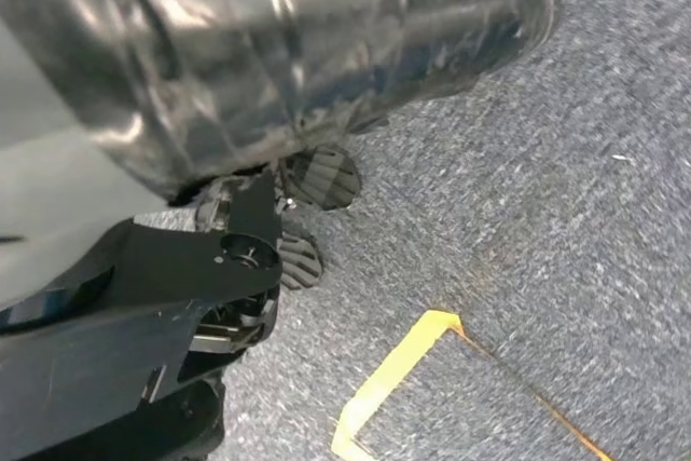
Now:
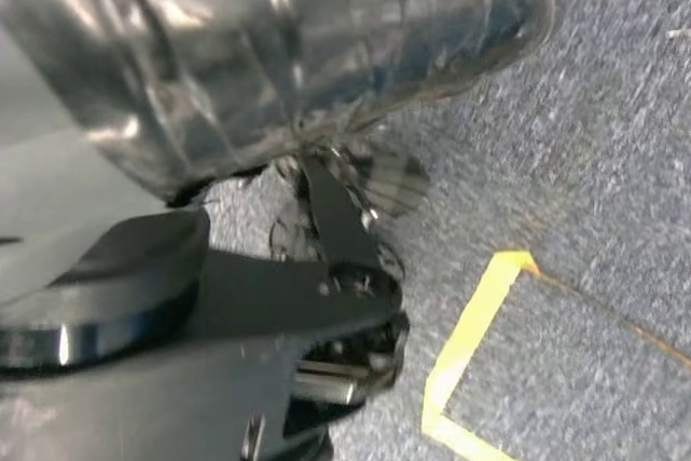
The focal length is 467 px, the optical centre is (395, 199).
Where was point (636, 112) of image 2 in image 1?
[574, 216]
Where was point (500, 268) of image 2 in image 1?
[429, 323]
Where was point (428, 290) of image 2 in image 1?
[360, 330]
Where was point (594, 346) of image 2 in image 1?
[499, 404]
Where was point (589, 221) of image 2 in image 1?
[515, 299]
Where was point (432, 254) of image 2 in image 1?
[370, 299]
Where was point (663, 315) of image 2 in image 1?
[561, 389]
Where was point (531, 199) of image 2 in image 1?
[470, 269]
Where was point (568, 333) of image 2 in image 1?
[478, 389]
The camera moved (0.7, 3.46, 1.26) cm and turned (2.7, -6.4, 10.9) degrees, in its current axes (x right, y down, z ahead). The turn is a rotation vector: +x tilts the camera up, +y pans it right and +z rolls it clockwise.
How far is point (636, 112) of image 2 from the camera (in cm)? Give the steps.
Match in image 1: (574, 216)
Lens distortion: small
Corrected for the turn = (574, 216) rotated by (-2.7, 6.4, -10.9) degrees = (639, 198)
Disparity in y = 198 − 112 = 86 px
Pixels from centre = 198 − 199 = -1 px
Depth = (focal length × move down − pixels from centre × move ahead) / disparity = (467 × 3.46 − (-1) × 1.26) / 86 = (1615.82 − (-1.26)) / 86 = 1617.08 / 86 = 18.8 cm
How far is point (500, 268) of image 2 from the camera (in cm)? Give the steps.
Match in image 1: (429, 323)
Lens distortion: small
Corrected for the turn = (429, 323) rotated by (-2.7, 6.4, -10.9) degrees = (508, 335)
Disparity in y = 335 − 268 = 67 px
Pixels from centre = 335 − 199 = 136 px
Depth = (focal length × move down − pixels from centre × move ahead) / disparity = (467 × 3.46 − 136 × 1.26) / 67 = (1615.82 − 171.36) / 67 = 1444.46 / 67 = 21.6 cm
